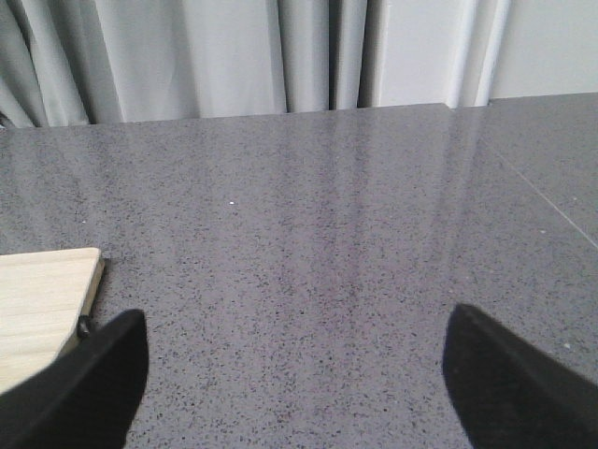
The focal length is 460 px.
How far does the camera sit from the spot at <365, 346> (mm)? Maybe 346 mm.
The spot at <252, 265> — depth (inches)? About 16.7 in from the camera.
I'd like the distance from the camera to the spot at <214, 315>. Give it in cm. It's about 37.2 cm away.
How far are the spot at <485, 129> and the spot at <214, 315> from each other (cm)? Somewhere around 48.7 cm.
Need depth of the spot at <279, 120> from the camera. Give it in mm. 702 mm.
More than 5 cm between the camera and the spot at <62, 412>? yes
